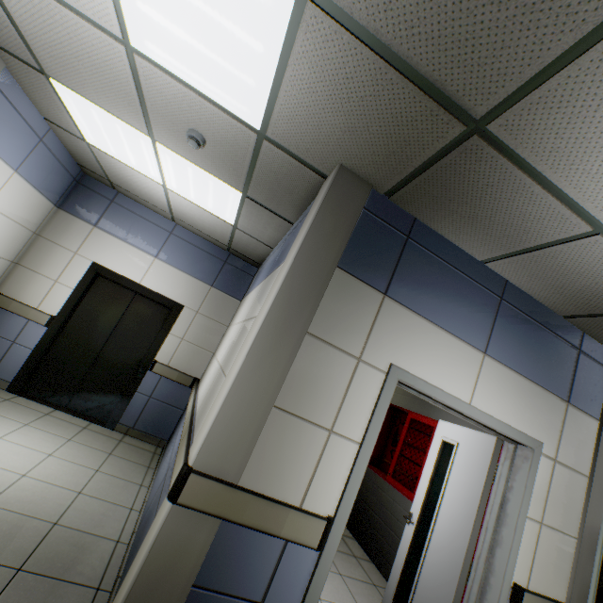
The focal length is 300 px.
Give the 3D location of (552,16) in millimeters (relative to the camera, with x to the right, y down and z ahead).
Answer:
(873, -991, 1049)

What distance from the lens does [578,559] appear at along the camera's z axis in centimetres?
244

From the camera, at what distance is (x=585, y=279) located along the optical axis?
2150mm

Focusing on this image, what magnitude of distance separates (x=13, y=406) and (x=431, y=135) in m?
5.42

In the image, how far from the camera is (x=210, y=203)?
12.3ft

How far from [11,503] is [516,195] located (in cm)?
426

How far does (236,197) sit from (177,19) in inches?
66.7

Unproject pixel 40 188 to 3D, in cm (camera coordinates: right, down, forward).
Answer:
(-354, -153, 410)

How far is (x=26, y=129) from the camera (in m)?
3.44

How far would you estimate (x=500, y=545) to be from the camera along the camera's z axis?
2.29 m

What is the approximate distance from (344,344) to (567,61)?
1661mm

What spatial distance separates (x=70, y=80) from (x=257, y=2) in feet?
7.40

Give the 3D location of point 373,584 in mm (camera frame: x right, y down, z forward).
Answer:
(876, 3443, 3666)

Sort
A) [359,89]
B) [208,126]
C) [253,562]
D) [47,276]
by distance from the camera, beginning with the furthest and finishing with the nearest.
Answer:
[47,276] > [208,126] > [253,562] > [359,89]

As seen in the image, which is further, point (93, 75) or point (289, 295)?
point (93, 75)

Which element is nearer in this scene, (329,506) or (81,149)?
(329,506)

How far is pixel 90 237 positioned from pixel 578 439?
254 inches

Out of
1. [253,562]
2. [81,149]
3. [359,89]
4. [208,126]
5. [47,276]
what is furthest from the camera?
[47,276]

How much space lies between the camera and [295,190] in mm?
2699

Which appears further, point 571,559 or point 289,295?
point 571,559

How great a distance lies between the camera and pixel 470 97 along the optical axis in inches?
54.9

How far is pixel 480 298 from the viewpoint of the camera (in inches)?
96.3

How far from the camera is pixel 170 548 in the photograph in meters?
1.58
